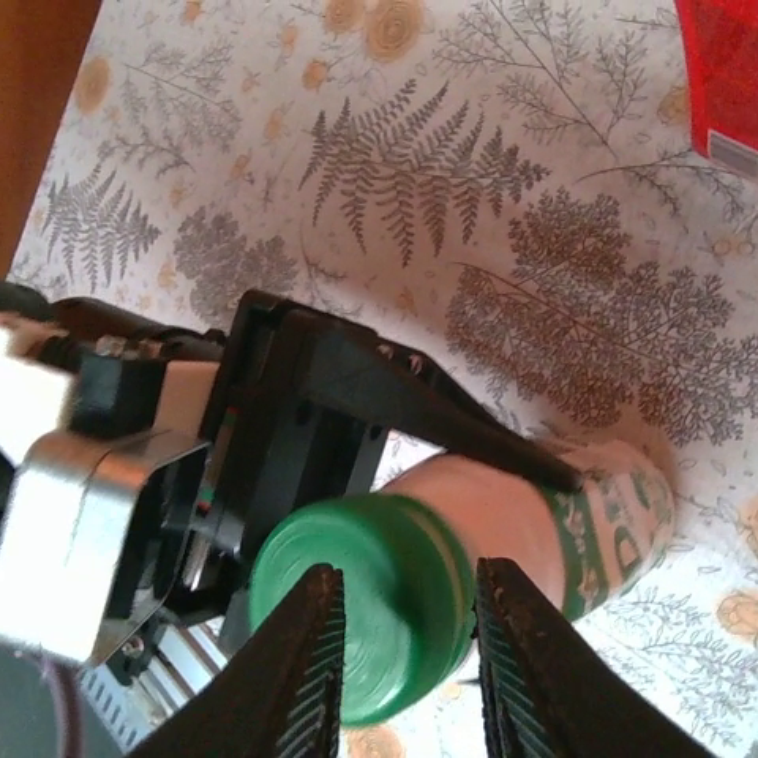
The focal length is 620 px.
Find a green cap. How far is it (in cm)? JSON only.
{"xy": [406, 569], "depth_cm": 10.3}
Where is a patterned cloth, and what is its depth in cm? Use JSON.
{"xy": [466, 177], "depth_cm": 32.4}
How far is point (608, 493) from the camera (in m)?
0.18
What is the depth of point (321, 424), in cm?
18.2
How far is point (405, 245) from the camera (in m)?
0.34
